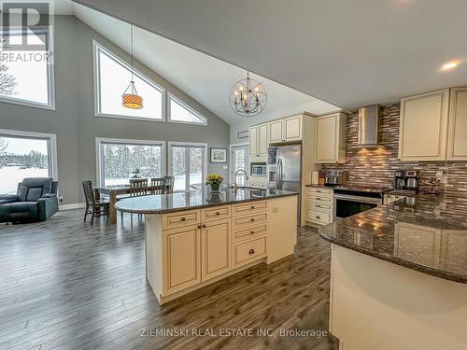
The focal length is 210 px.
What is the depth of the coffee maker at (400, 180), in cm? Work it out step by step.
Opposite edges: (400, 169), (400, 189)
Physical span ≈ 32.9 cm
Span in the image = 189 − 169 = 20 px
Distance from the camera = focal length × physical span ÷ span in the image = 210 × 32.9 ÷ 20 = 345.4 cm
